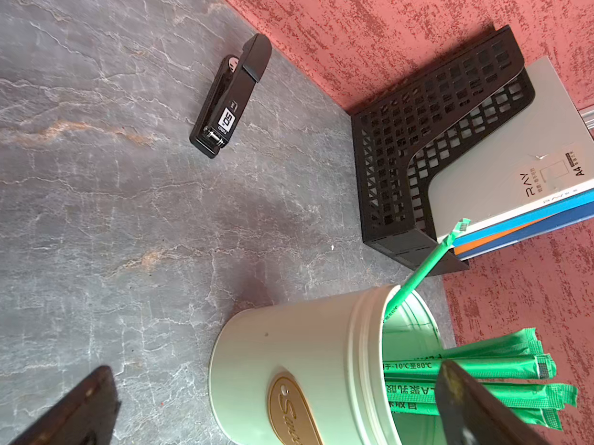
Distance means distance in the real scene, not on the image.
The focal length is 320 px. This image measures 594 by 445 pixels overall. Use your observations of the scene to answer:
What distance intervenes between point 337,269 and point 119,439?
1.023ft

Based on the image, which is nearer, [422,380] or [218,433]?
[422,380]

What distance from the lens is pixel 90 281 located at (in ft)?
0.718

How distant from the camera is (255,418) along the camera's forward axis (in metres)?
0.239

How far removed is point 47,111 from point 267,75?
0.301 m

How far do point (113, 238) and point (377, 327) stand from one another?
195mm

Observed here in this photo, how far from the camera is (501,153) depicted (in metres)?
0.518

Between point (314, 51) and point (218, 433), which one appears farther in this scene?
point (314, 51)

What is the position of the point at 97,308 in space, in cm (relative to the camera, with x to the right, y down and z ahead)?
(-13.8, 5.5, 21.9)

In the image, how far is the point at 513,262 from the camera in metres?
0.780

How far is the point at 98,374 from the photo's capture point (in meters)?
0.089

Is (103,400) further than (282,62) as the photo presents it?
No

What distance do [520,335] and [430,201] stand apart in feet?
1.188

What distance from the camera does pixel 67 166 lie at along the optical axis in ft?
0.728

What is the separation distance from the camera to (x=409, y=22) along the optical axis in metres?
0.497

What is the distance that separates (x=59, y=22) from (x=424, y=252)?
56.8 cm

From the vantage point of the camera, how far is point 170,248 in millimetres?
272

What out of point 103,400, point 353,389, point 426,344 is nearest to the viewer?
point 103,400

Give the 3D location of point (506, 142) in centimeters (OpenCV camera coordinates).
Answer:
(32.4, -12.0, 51.8)

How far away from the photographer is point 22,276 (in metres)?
0.190

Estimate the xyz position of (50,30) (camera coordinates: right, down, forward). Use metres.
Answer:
(-0.196, -0.143, 0.233)

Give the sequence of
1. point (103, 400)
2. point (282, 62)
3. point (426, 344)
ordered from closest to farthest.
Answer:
point (103, 400) < point (426, 344) < point (282, 62)

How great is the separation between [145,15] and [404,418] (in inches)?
16.09
